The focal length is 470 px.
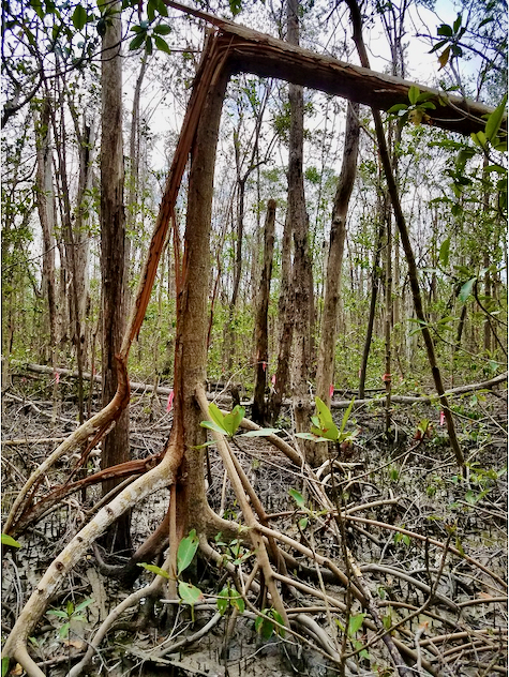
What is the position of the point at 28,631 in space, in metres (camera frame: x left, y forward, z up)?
(0.77, 1.59, -1.00)

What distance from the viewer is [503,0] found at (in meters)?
2.73

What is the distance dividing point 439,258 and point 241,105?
23.0 feet

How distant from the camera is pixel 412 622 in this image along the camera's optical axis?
7.63 ft

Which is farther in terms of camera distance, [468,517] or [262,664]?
[468,517]

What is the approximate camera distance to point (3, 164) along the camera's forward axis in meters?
4.26

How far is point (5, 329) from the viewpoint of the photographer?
6020mm

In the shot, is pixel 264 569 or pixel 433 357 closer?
pixel 264 569

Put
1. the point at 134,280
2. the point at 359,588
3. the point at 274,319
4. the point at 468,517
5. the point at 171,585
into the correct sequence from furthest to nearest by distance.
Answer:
1. the point at 274,319
2. the point at 134,280
3. the point at 468,517
4. the point at 171,585
5. the point at 359,588

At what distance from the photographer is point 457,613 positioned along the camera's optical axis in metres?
2.40

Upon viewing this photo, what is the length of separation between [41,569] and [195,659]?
1271mm

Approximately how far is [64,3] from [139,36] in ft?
1.24

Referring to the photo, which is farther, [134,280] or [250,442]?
[134,280]

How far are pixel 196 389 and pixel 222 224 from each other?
415cm

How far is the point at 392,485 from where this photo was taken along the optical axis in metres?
4.25

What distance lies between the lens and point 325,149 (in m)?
11.4

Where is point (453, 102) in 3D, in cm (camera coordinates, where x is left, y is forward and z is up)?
(-90, 210, 106)

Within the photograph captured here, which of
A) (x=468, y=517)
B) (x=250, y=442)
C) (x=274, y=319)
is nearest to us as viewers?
(x=468, y=517)

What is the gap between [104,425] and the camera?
8.05ft

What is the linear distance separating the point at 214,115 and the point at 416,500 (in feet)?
9.81

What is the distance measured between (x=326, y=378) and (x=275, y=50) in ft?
8.42

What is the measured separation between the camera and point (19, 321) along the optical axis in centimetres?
1026

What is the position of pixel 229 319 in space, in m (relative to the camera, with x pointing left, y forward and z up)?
(0.43, 8.08, 0.32)
